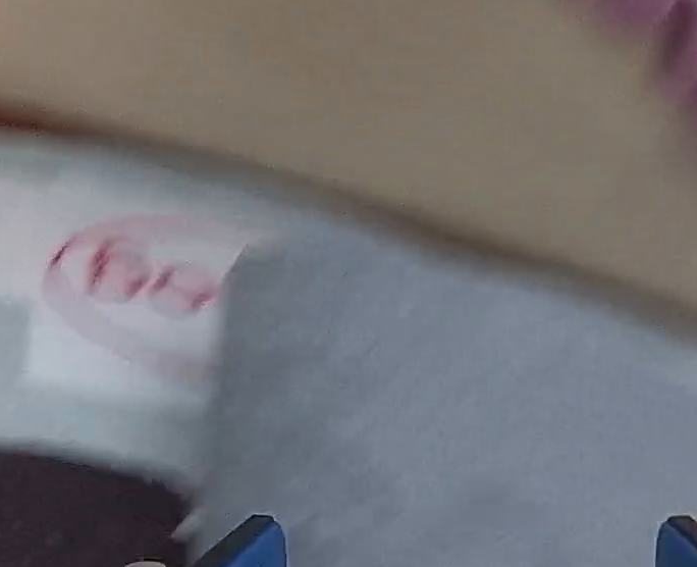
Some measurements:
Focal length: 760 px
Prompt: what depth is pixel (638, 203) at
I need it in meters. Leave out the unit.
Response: 0.402

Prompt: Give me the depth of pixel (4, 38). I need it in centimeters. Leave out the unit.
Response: 27.6

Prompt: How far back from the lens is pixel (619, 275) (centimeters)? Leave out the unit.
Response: 44.8

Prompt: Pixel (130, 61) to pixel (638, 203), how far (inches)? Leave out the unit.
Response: 10.9

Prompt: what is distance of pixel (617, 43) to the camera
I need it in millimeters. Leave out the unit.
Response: 318

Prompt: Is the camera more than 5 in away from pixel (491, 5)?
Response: yes

